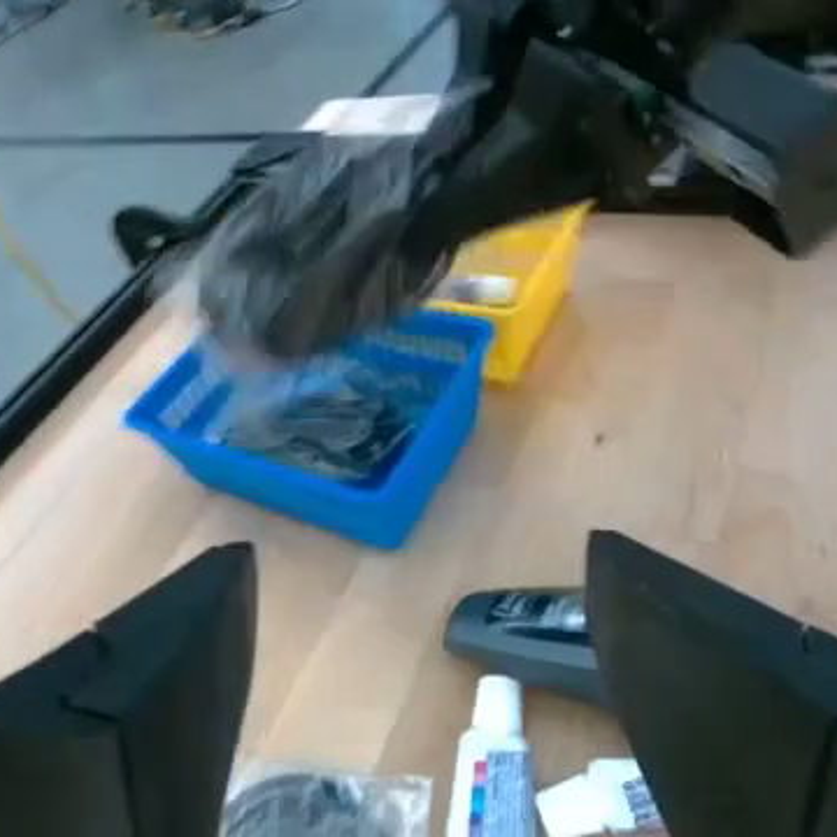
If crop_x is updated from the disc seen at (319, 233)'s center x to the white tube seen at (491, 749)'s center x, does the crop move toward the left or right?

right

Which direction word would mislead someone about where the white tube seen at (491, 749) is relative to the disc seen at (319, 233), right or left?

left

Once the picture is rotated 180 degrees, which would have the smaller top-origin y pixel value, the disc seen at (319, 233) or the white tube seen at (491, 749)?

the white tube

